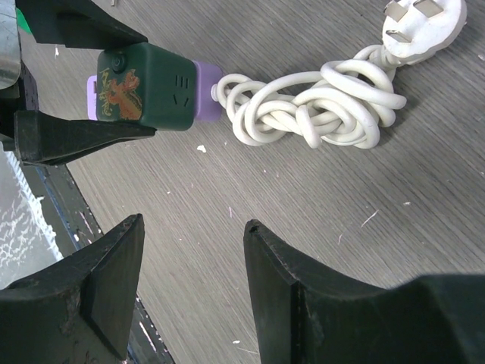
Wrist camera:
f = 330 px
Q: Measured horizontally, which is nearer the left border of the photo: the plug or the purple socket strip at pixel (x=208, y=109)?
A: the purple socket strip
Q: If the photo is rotated 90 degrees clockwise, which ends up farther left: the purple socket strip or the plug?
A: the purple socket strip
Q: To approach the plug from the side facing the purple socket strip, do I come in from the left or right, in the camera view?
A: left
